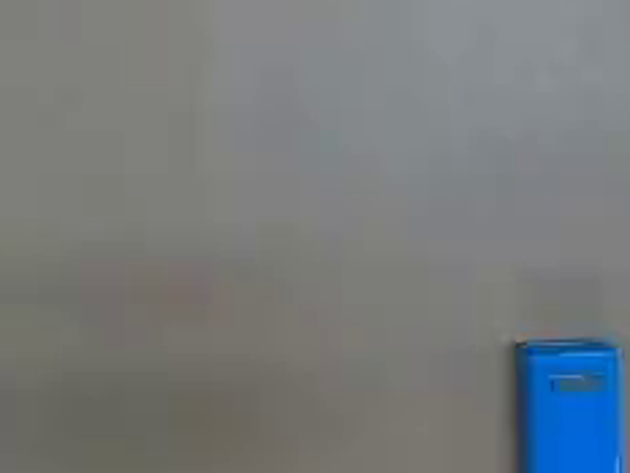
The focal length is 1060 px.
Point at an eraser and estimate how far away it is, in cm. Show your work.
Pixel: (568, 439)
Endpoints: (513, 441), (622, 439)
Apparent size = sqrt((622 - 513)^2 + (441 - 439)^2) = 109 px
Actual size ≈ 6.2 cm
Distance from the camera = focal length * actual size / apparent size = 1060 * 6.2 / 109 = 60.3 cm
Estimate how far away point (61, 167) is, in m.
0.62
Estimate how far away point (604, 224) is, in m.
0.63
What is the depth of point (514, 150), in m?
0.62
